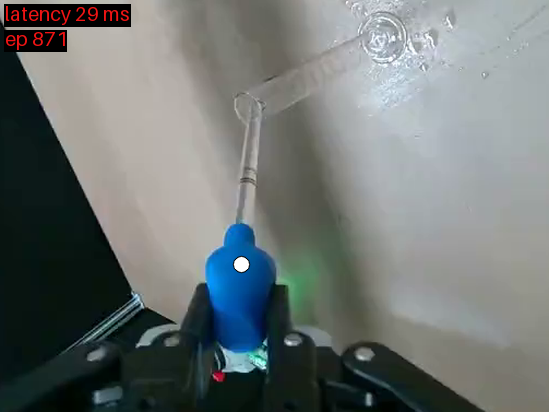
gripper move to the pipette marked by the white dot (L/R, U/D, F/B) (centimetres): left by 0.0, up by 2.0 and back by 1.2
